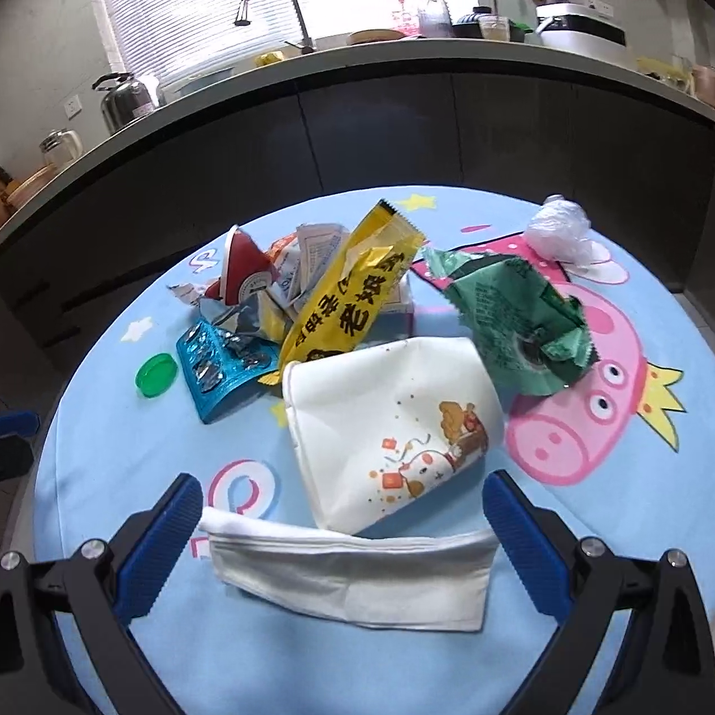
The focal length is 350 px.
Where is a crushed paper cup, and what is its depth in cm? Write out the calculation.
Location: (389, 430)
Endpoints: (295, 456), (499, 404)
Size in pixels = sqrt((499 - 295)**2 + (456 - 404)**2) = 211 px
Actual size ~ 7.9 cm
Distance from the camera = focal length * actual size / size in pixels = 350 * 7.9 / 211 = 13.1 cm
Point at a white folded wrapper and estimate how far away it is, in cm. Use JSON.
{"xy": [355, 577], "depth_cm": 11.7}
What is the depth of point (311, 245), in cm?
19.7
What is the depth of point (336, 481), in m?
0.125
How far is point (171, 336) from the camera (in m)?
0.276
